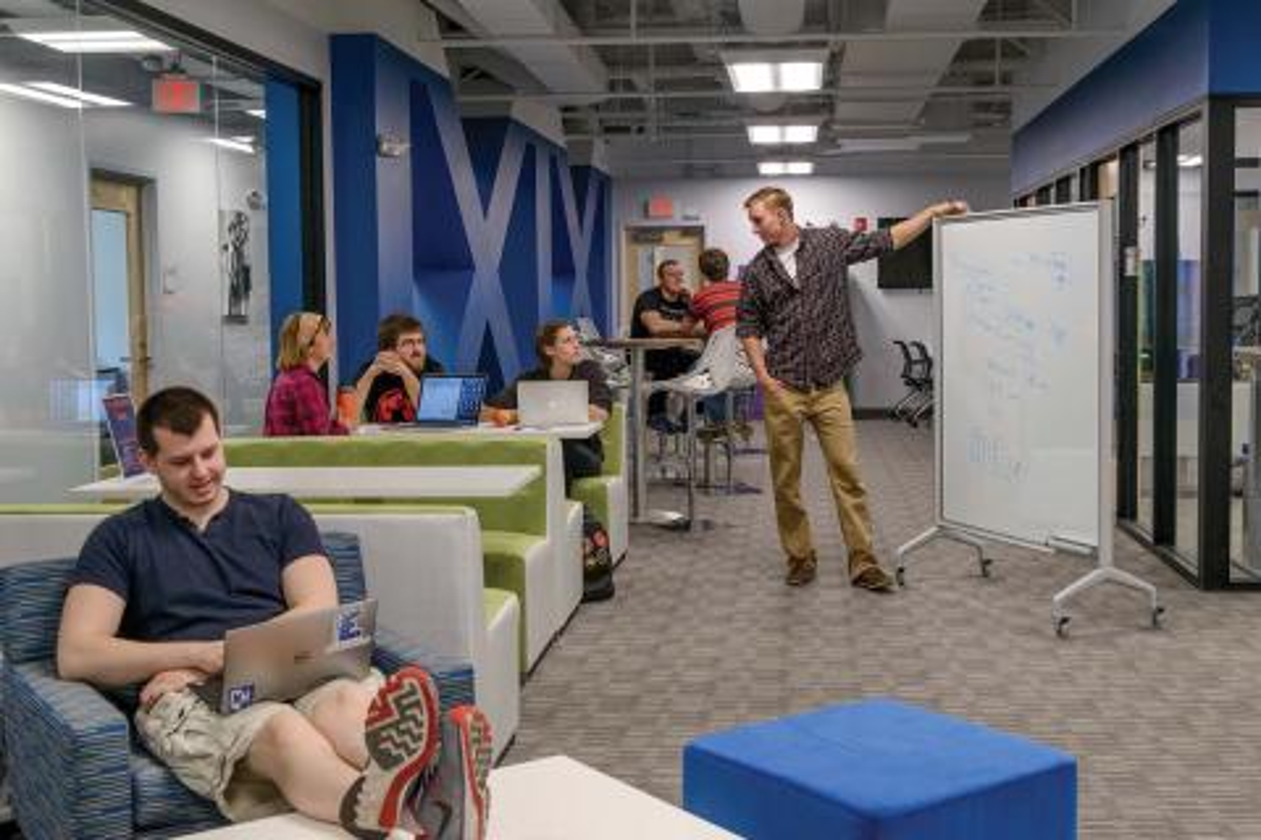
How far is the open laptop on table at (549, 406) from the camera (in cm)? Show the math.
Edges: (517, 406), (589, 404)
Real size: about 30.1 cm
Size in the image = sqrt((589 - 517)^2 + (406 - 404)^2) = 72 px
Focal length: about 1530 px
Depth = focal length * real size / size in the image = 1530 * 30.1 / 72 = 639.6 cm
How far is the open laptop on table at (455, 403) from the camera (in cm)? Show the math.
Edges: (419, 398), (484, 398)
Real size: about 27.8 cm
Size in the image = 484 - 419 = 65 px
Depth = focal length * real size / size in the image = 1530 * 27.8 / 65 = 654.4 cm
